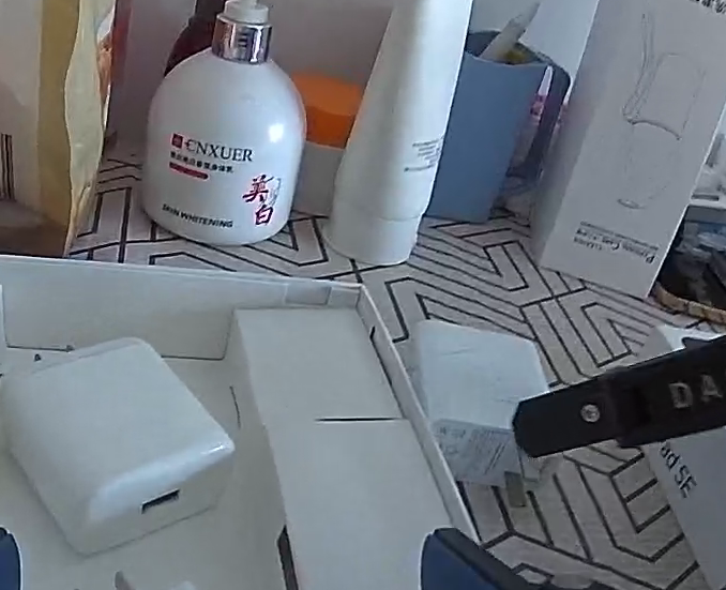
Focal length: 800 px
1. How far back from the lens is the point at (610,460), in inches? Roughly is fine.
Approximately 13 inches.
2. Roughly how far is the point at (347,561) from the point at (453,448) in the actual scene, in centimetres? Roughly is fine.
I'd say 9 centimetres.
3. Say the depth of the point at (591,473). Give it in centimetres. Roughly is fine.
Around 31 centimetres.
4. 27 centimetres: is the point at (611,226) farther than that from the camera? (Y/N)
Y
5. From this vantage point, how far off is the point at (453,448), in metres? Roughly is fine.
Maybe 0.28 metres.
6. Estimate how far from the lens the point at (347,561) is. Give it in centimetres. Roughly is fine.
It's about 20 centimetres away.
